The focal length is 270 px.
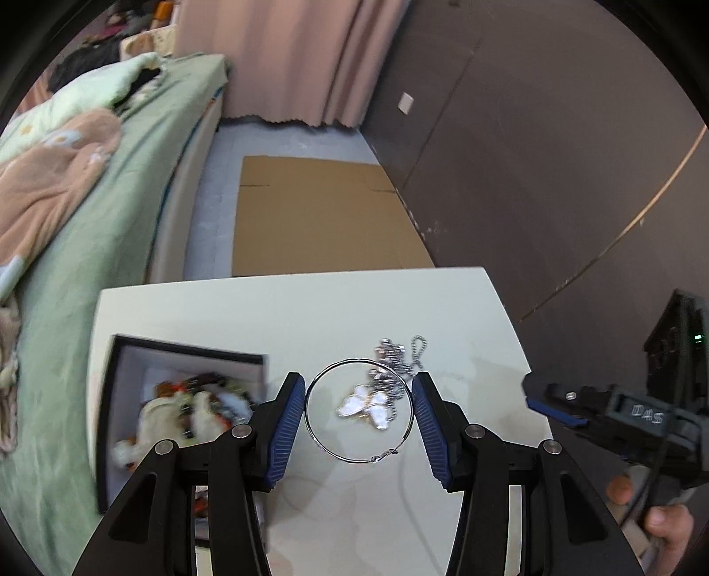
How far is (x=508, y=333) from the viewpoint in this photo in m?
0.283

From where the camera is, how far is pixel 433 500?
0.174 meters

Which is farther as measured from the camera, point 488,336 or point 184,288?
point 488,336

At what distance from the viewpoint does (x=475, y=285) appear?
30.4 cm

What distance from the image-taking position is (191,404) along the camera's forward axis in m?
0.139

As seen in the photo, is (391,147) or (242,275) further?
(391,147)

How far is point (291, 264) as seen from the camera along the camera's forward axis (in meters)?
0.788

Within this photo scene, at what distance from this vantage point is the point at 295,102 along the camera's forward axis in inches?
42.74

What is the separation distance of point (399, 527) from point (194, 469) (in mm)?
173

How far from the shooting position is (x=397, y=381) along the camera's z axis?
0.220m

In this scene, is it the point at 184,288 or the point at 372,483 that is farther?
the point at 184,288

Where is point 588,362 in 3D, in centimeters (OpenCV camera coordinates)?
(51.5, 12.0, 43.5)

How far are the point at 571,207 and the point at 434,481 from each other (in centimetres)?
61.2

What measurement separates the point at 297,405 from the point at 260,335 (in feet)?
0.384

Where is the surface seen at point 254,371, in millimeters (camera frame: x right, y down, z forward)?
(-59, 37, 148)

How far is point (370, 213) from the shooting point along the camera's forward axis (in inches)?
39.44

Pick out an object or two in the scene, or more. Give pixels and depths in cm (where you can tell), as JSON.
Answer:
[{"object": "silver bead chain", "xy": [394, 354]}, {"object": "thin silver hoop", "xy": [354, 364]}, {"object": "open dark box", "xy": [133, 354], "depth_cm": 13.1}, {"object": "white butterfly pendant", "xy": [365, 405], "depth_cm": 20.2}, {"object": "white table", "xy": [310, 310], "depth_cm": 23.1}, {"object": "dark wall", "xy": [531, 155], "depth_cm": 50.5}]

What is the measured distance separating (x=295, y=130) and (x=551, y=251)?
1.346m
